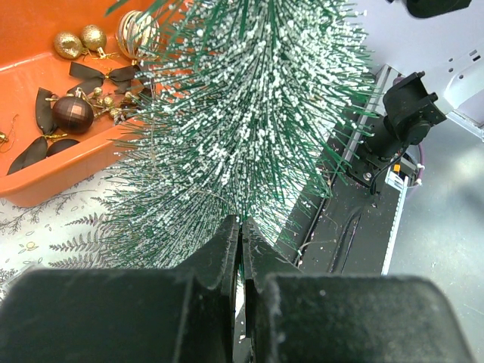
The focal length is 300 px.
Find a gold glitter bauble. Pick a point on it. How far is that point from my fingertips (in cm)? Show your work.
Where the fingertips would meet: pixel (239, 222), depth ≈ 14.9 cm
Gold glitter bauble: pixel (68, 45), depth ≈ 43.6 cm
Ahead = object depth − fingertip depth = 43.6 − 14.9 = 28.7 cm
Right of the fingertips ≈ -25.9 cm
Down from the fingertips ≈ -22.7 cm
Straight-line distance = √(ahead² + right² + down²) = √(28.7² + (-25.9)² + (-22.7)²) = 44.8 cm
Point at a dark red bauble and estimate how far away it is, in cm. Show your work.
Location: (72, 113)
Edges: (72, 97), (72, 133)
Size in the image = 133 − 97 = 36 px
True size ≈ 4.6 cm
Depth = focal length × true size ÷ size in the image = 300 × 4.6 ÷ 36 = 38.3 cm
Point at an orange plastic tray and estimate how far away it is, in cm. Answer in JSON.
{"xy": [31, 66], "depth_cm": 43.1}
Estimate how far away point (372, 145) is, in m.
0.540
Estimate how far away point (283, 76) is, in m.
0.115
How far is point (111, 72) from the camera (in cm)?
45.2
